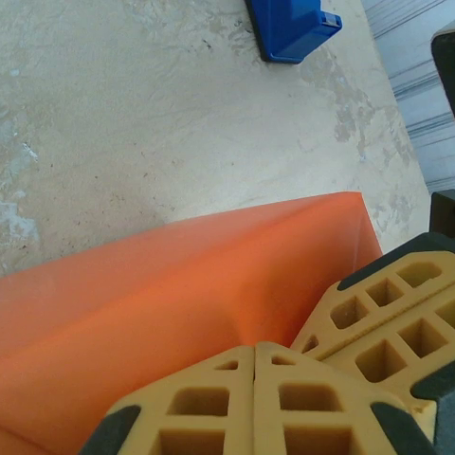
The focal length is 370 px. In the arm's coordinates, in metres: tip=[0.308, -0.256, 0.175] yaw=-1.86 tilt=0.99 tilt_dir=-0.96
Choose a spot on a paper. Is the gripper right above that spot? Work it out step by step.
Paper: pixel (141, 285)
Spot straight below the gripper: (56, 337)
Error right in the picture: about -0.028 m, ignoring height (the point only appears right of the landing spot because of the viewpoint)
Error up in the picture: about 0.017 m
Picture right, in the arm's axes = (cos(yaw), sin(yaw)) = (cos(-1.86), sin(-1.86)) = (-0.285, -0.958)
Picture up, in the arm's axes = (-sin(yaw), cos(yaw)) = (0.958, -0.285)
Move = error right * picture right + error up * picture up = -0.028 * (-0.285, -0.958) + 0.017 * (0.958, -0.285) = (0.024, 0.022) m
New position = tip + move = (0.308, -0.256) + (0.024, 0.022) = (0.332, -0.234) m
Distance to move = sqrt(0.024^2 + 0.022^2) = 0.033 m
Lined up (within 0.02 m)? 0.033 >= 0.02, so no
